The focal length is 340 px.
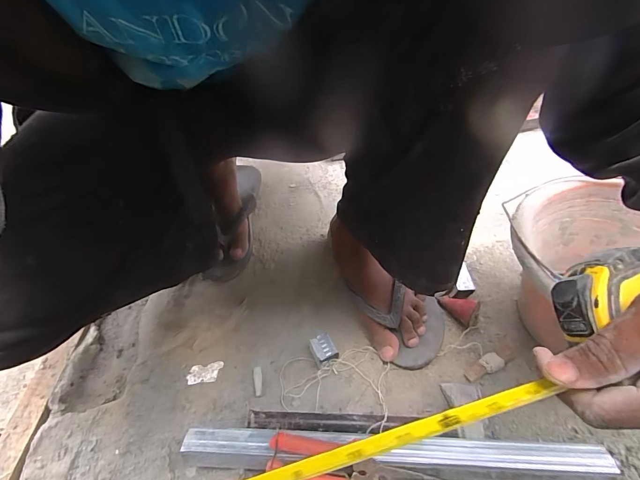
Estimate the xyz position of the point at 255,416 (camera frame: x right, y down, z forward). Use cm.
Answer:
(-7.3, 20.1, 38.7)

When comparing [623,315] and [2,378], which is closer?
[623,315]

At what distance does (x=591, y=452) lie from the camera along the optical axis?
1.136 ft

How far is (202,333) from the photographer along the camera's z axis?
477mm

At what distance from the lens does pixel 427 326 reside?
466mm

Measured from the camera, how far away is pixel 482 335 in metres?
0.483

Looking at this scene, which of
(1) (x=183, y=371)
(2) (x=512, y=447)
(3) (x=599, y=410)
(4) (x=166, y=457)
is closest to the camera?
(3) (x=599, y=410)

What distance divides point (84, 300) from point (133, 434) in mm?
178

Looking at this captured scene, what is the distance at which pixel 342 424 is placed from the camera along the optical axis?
0.384 meters

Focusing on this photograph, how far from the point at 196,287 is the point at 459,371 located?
0.397 meters

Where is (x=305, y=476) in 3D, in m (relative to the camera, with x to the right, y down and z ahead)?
(-0.007, 0.106, 0.153)

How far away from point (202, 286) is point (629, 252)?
0.498 meters

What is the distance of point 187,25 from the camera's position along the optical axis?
196mm

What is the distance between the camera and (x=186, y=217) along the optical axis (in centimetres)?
47.7

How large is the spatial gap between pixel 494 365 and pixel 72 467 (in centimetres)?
51.5

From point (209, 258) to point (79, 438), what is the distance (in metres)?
0.259

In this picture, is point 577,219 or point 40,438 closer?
point 40,438

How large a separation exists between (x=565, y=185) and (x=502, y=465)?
34.1 centimetres

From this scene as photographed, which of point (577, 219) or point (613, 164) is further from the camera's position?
point (577, 219)

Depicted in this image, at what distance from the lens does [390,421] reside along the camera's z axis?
0.387 metres

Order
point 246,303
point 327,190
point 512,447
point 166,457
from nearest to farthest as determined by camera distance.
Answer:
point 512,447, point 166,457, point 246,303, point 327,190

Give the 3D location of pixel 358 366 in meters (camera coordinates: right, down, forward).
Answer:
(0.050, 0.166, 0.446)

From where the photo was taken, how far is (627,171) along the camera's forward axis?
9.08 inches
